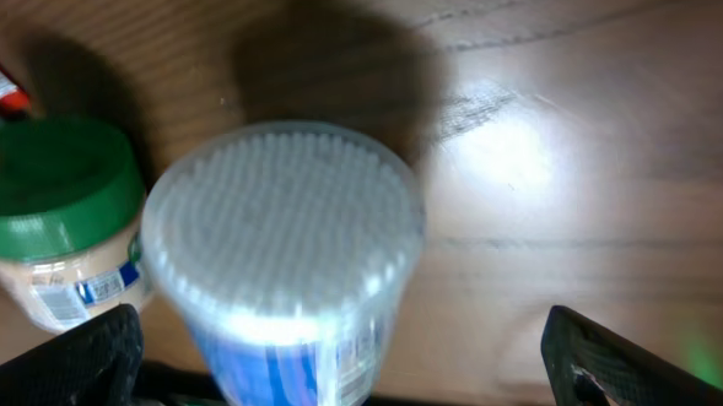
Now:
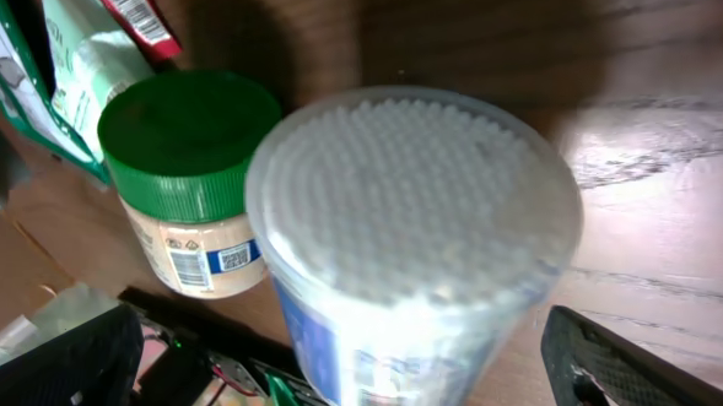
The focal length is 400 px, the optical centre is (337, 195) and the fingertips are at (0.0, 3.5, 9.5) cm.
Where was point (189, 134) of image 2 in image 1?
[42, 176]
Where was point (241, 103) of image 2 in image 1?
[92, 143]
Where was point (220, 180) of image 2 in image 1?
[79, 212]
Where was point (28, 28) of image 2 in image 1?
out of view
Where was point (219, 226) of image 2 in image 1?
[85, 254]
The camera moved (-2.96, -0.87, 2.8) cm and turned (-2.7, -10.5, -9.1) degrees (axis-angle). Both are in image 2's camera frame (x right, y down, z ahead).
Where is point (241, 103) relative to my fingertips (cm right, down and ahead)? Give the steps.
Same point in image 1: (92, 143)
Lens distortion: small
Without the rotation = (92, 143) rotated by (2.7, 10.5, 9.1) degrees = (193, 99)
Parallax in x = 193 - 241 = -48 px
Pixels from centre = 193 - 337 = -144 px
Depth = (focal length * move right - pixels from centre * move ahead) / parallax = (400 * (-2.96) - (-144) * 2.8) / (-48) = (-1184 - (-403.2)) / (-48) = -780.8 / (-48) = 16.3 cm
Right of the camera = (x - centre x) * depth / focal length = (241 - 337) * 16.3 / 400 = -3.9 cm
Down from the camera = (y - centre y) * depth / focal length = (103 - 195) * 16.3 / 400 = -3.7 cm
Offset = (right, down, depth) - fingertips = (-3.9, -3.7, 16.3) - (0.0, 3.5, 9.5) = (-3.9, -7.2, 6.8) cm
Between the fingers? no
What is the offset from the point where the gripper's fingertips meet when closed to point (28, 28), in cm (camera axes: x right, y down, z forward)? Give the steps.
Same point in image 1: out of view, so can't triangulate
Depth ≈ 22.5 cm
Right of the camera ≈ -17.6 cm
Down from the camera ≈ -9.5 cm
Offset = (right, down, depth) - fingertips = (-17.6, -9.5, 22.5) - (0.0, 3.5, 9.5) = (-17.6, -13.0, 13.0) cm
Between the fingers? no
